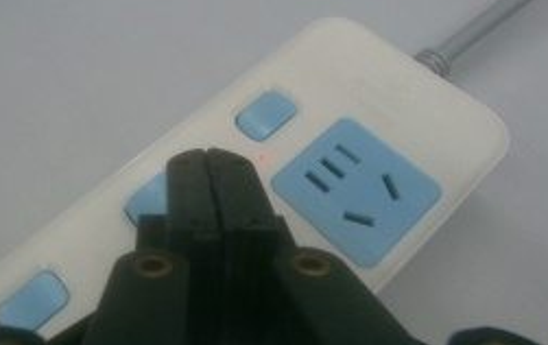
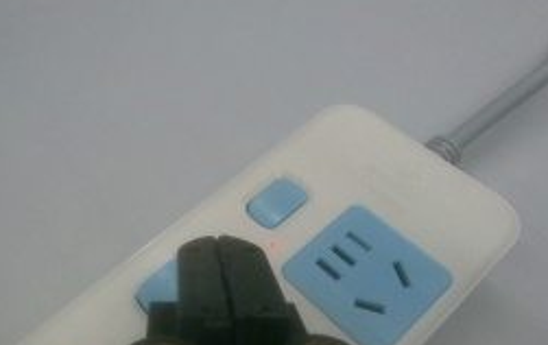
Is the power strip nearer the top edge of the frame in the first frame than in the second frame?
yes
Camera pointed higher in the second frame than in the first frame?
yes
